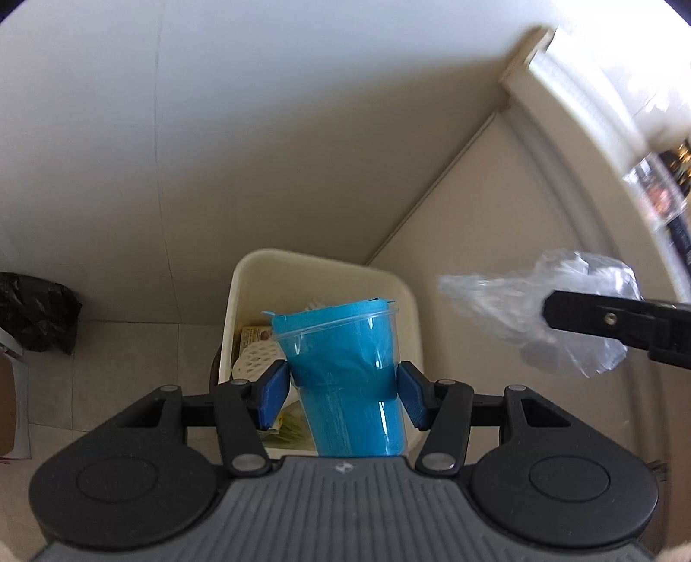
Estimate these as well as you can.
Q1. What is the Euclidean distance between the surface at (548, 162) and the surface at (591, 161), in inches? A rough figure will do. Leave out the unit.
A1. 2

Q2. In this image, is the surface at (255, 312) over 40in away from the camera? Yes or no?
A2. No

Q3. What distance is the surface at (344, 203) from the camera at, in inches? A rough figure will do. Leave out the unit.
A3. 16

Q4. quick check: the surface at (199, 95) or the surface at (82, 393) closer to cam?
A4. surface at (199, 95)

Q5. Tell me the distance from the viewpoint to the surface at (591, 161). (Unit: inches) A rough figure will do. Leave out the unit.
A5. 7

Q6. What's the straight distance from the surface at (525, 185) over to the surface at (82, 393), in inches? A rough figure will do. Leave out the unit.
A6. 34

Q7. Distance from the surface at (199, 95) to the surface at (255, 312), in inches? A rough figure will do. Leave out the unit.
A7. 11

Q8. Is the surface at (548, 162) more than 20in from where the picture was taken? Yes or no?
A8. No

